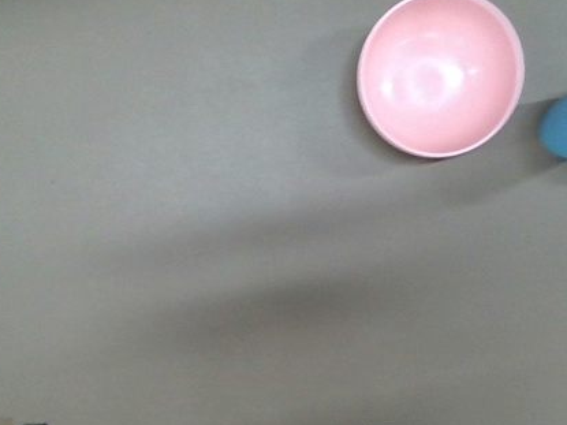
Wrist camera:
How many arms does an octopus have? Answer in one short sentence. An octopus has eight arms.
Determine the distance from the pink bowl near [440, 70] to the spot at [242, 413]. (in inches) Round it. Just about 15 inches.
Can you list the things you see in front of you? I see a pink bowl and part of a blue object at the right edge, on a grey surface.
Judge whether the pink bowl near [440, 70] lies more than 10 inches away from the camera. (Y/N) Y
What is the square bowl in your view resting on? The bowl is round; it's on a grey surface.
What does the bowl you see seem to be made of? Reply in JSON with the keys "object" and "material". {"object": "bowl", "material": "plastic"}
